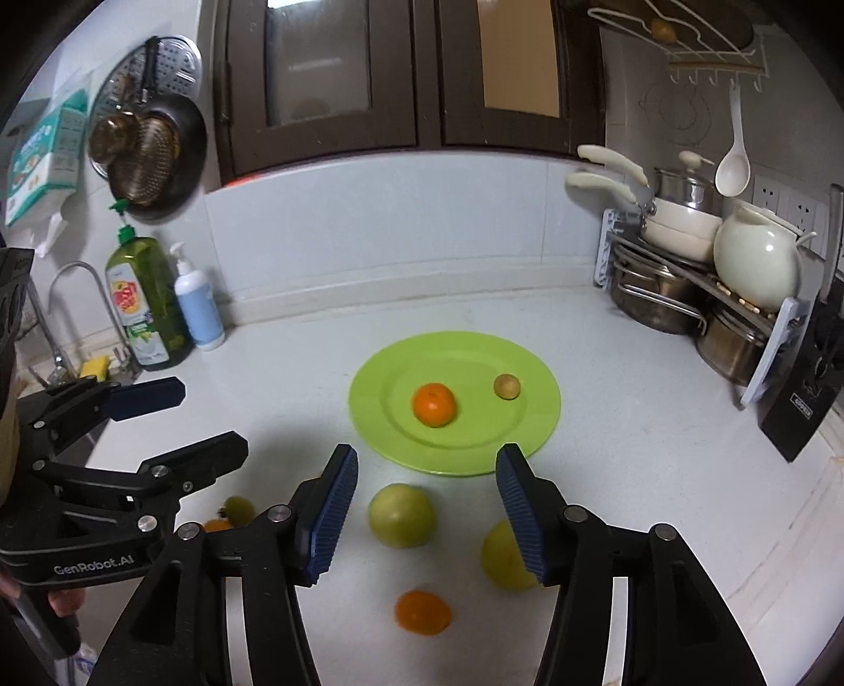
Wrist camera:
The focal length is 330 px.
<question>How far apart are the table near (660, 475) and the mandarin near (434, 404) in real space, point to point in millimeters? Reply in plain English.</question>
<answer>From the table to the mandarin it is 238 mm.</answer>
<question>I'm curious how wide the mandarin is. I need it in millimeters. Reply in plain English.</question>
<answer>To grasp the mandarin, the gripper must open about 43 mm.</answer>
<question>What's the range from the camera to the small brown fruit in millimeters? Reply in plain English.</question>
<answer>Measured from the camera, the small brown fruit is 323 mm away.</answer>
